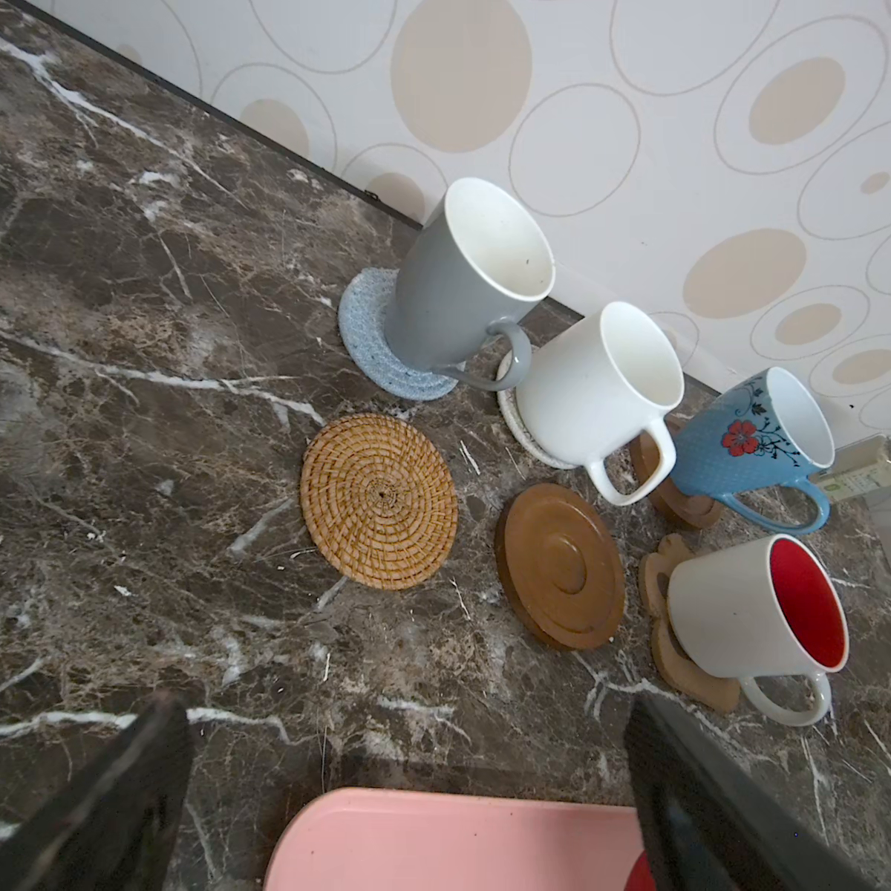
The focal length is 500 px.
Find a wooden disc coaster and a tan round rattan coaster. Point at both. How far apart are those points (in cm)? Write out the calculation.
Wooden disc coaster: at (715, 691), depth ≈ 38.0 cm
Tan round rattan coaster: at (379, 490), depth ≈ 30.9 cm
Offset across the image ≈ 29.3 cm
Depth offset = 38.0 - 30.9 = 7.1 cm
Total distance = √(offset across the image² + depth offset²) = √(29.3² + 7.1²) = 30.1 cm
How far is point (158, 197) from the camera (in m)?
0.320
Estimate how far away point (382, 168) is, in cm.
43.7
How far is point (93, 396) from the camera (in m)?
0.255
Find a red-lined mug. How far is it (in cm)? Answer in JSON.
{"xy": [754, 604], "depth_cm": 33.0}
